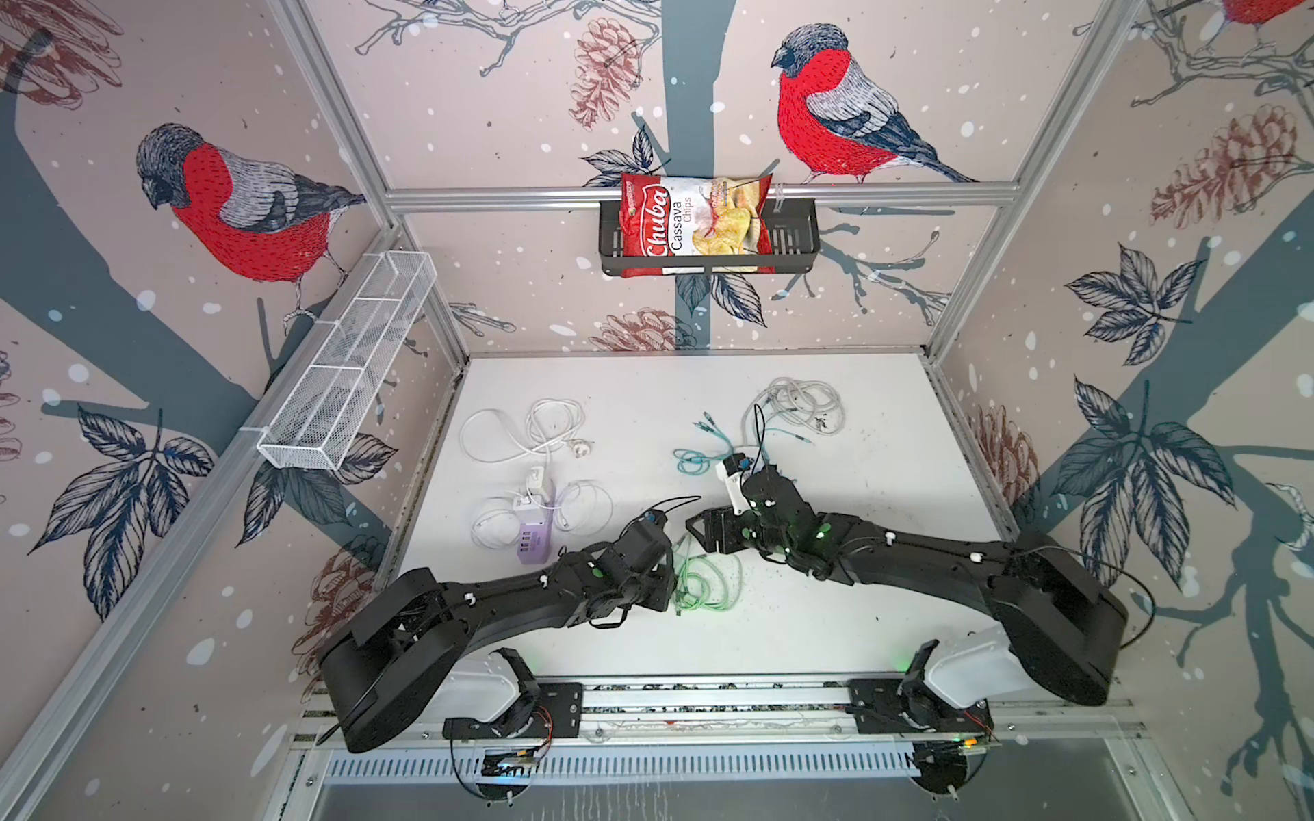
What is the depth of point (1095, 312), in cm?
79.5
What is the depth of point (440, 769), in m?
0.701
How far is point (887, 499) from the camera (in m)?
0.978
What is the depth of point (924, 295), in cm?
118.0
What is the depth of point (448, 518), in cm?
96.2
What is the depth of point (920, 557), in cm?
53.0
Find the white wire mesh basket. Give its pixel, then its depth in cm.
(319, 414), 72.7 cm
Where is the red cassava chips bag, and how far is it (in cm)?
(660, 215), 90.8 cm
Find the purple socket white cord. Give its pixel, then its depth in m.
(554, 425), 1.103 m
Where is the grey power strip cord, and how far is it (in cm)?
(815, 406), 113.2 cm
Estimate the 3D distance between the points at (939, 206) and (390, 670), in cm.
116.2
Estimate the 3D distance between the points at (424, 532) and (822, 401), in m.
0.879
